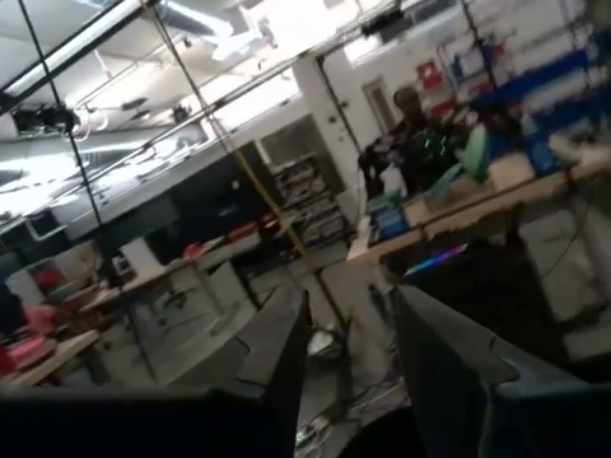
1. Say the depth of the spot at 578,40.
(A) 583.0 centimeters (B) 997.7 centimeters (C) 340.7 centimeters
(C) 340.7 centimeters
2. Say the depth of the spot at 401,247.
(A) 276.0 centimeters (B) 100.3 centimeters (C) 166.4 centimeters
(C) 166.4 centimeters
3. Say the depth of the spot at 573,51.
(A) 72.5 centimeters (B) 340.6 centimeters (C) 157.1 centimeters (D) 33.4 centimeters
(B) 340.6 centimeters
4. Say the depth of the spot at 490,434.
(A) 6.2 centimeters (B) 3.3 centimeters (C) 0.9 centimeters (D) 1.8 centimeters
(A) 6.2 centimeters
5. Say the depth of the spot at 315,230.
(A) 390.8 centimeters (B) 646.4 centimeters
(A) 390.8 centimeters
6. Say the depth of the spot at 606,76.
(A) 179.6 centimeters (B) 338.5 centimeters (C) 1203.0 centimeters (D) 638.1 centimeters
(B) 338.5 centimeters
